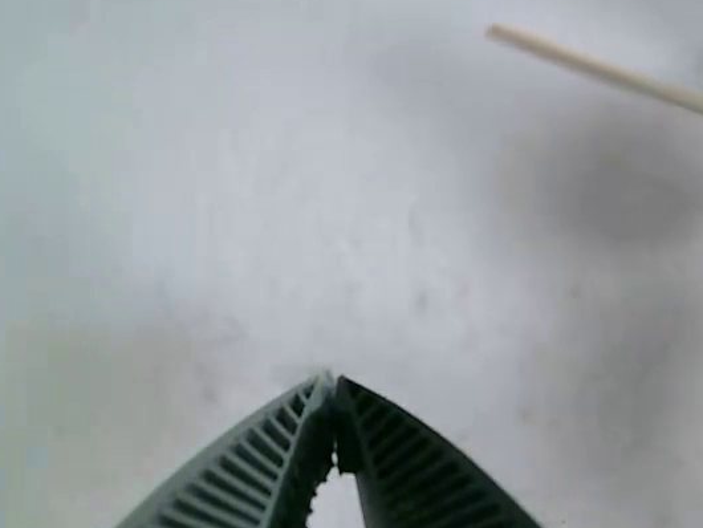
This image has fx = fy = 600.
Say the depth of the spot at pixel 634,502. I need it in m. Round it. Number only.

0.19

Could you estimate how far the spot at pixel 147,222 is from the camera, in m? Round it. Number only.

0.22

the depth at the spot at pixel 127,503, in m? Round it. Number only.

0.20

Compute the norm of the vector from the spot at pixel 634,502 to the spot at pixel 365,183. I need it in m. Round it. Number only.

0.14

